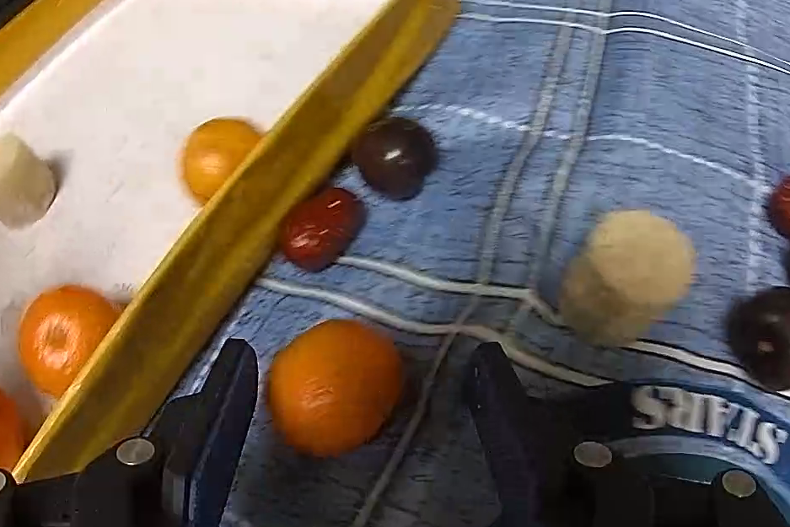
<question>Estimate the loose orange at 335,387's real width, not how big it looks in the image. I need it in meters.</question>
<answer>0.033</answer>
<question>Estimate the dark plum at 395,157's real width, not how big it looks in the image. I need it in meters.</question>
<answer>0.025</answer>
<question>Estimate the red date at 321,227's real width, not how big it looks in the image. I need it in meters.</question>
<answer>0.021</answer>
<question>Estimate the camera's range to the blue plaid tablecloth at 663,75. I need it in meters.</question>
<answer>0.177</answer>
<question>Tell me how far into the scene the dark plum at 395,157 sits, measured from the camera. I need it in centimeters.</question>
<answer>16.2</answer>
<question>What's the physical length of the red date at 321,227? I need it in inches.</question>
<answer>1.2</answer>
